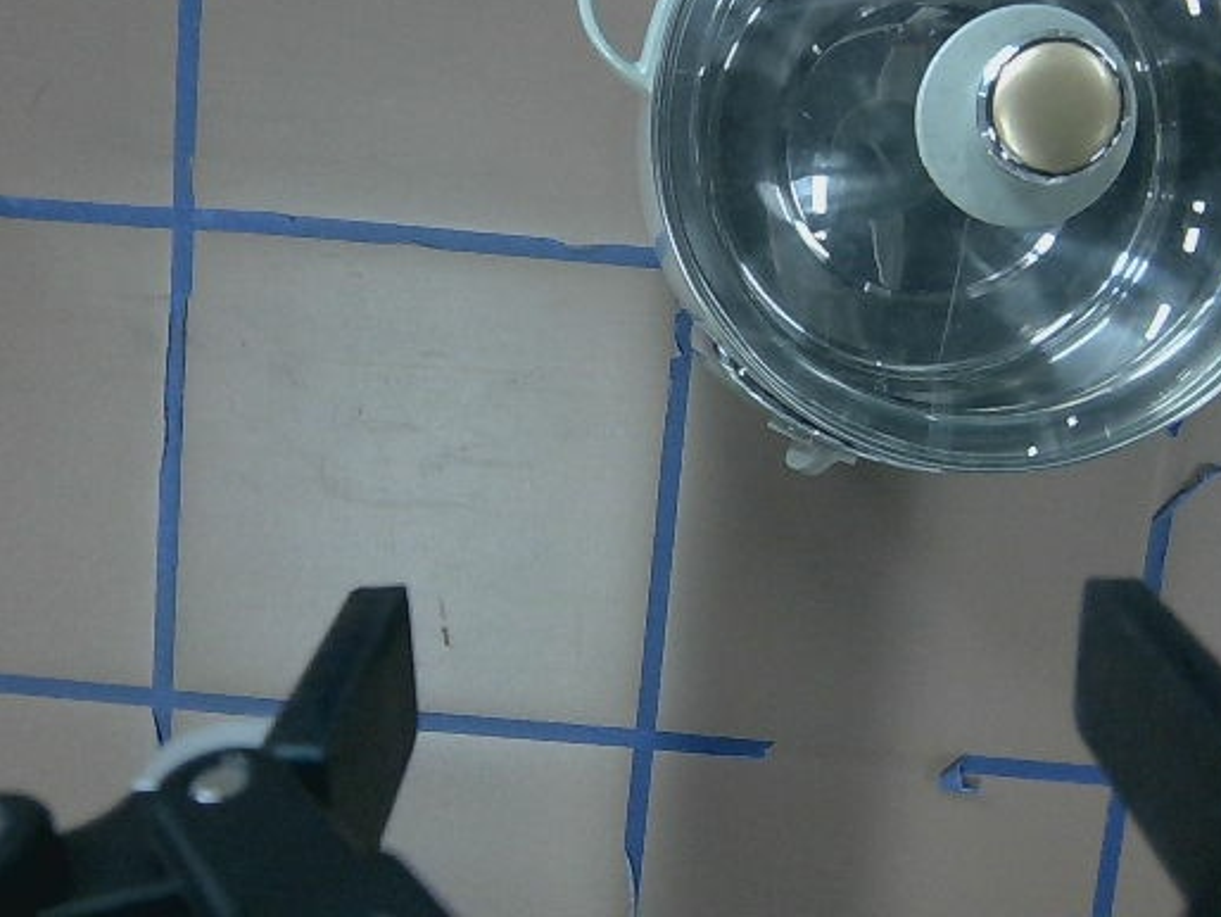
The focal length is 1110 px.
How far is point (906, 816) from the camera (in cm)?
55.1
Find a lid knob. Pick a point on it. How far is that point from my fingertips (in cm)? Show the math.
Where the fingertips would meet: pixel (743, 612), depth: about 15.9 cm
Lid knob: pixel (1058, 98), depth: about 31.9 cm
Ahead = object depth - fingertip depth = 31.9 - 15.9 = 16.0 cm
Right of the fingertips: about 10.2 cm
Down from the fingertips: about -10.9 cm
Total distance = sqrt(ahead^2 + right^2 + down^2) = sqrt(16.0^2 + 10.2^2 + (-10.9)^2) = 21.9 cm
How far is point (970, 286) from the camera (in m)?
0.431
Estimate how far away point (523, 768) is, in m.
0.548
